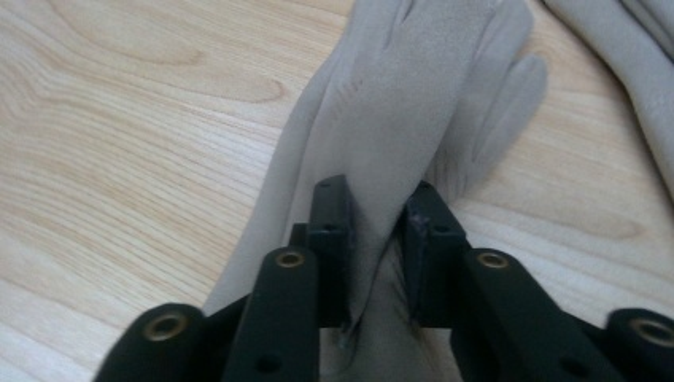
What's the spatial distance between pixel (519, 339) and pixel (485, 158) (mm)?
approx 65mm
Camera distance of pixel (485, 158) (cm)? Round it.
Around 10cm.
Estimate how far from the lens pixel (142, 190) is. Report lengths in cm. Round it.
Looks like 12cm.
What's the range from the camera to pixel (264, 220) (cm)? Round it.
Maybe 10cm.
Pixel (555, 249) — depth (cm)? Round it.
It's about 11cm away.
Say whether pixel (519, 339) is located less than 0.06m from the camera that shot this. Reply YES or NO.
YES.
